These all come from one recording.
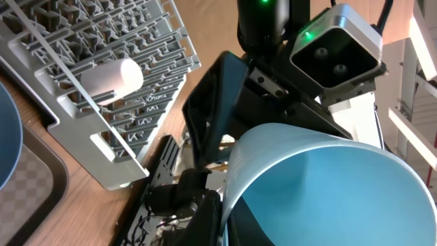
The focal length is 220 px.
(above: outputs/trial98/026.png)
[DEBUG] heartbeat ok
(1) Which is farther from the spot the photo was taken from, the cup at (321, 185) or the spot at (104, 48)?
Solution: spot at (104, 48)
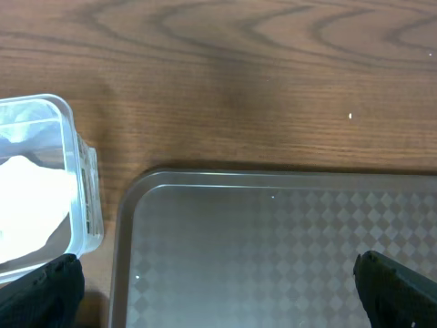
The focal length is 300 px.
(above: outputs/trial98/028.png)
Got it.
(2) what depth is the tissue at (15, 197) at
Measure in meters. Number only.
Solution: 0.284
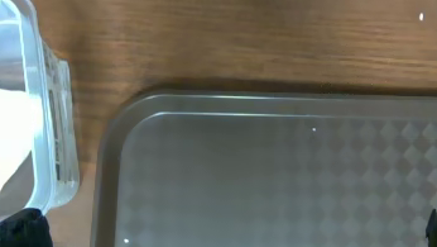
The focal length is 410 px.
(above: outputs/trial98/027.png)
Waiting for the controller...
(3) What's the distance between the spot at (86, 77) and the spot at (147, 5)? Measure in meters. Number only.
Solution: 0.076
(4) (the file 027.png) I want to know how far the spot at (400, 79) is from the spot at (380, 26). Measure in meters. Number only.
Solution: 0.049
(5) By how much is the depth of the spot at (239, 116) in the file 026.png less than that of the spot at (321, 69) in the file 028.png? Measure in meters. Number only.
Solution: 0.187
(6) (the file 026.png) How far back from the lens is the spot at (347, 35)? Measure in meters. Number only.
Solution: 0.129
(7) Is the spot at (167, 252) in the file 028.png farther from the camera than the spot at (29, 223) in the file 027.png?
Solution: yes
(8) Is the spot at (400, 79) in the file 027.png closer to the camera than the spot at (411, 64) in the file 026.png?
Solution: yes
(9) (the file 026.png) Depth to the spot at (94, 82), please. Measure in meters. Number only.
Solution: 0.373
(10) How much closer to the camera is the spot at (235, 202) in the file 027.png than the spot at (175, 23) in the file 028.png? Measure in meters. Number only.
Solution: 0.060
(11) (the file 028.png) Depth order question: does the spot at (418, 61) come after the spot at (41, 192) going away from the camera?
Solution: yes
